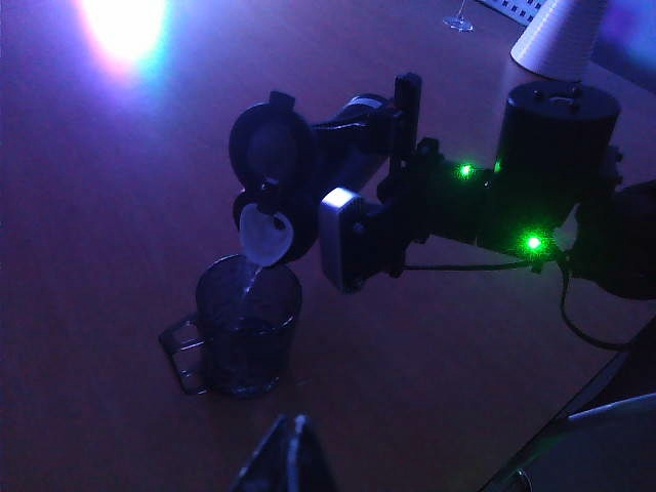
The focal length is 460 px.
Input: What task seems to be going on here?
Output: A robot arm is pouring liquid from a dark flask-like container into a clear mug.
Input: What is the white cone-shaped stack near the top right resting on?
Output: The brown tabletop
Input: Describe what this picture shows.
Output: In a dim, purple-lit scene, a black robot arm with green lights tips a dark lidded container over a clear mug with a handle on a brown table, with a white stack of what look like cups in the background.
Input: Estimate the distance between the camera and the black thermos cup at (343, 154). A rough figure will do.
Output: Approx. 35 centimetres.
